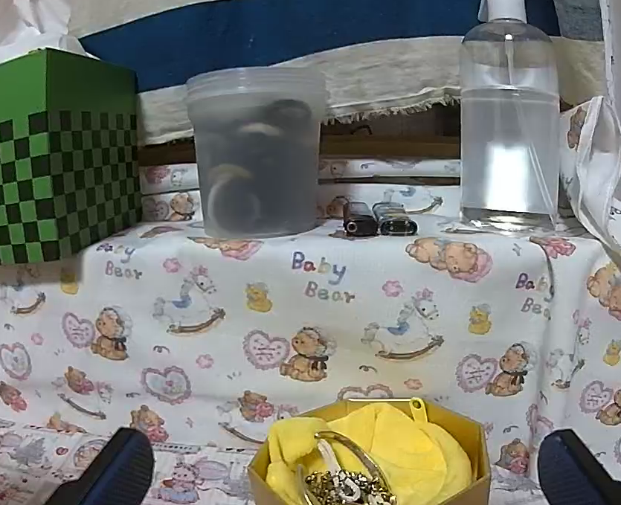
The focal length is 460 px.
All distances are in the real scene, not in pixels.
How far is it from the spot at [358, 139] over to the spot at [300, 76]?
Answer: Around 6 inches
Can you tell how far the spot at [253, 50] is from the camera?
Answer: Around 14 inches
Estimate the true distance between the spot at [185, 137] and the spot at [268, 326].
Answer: Around 7 inches
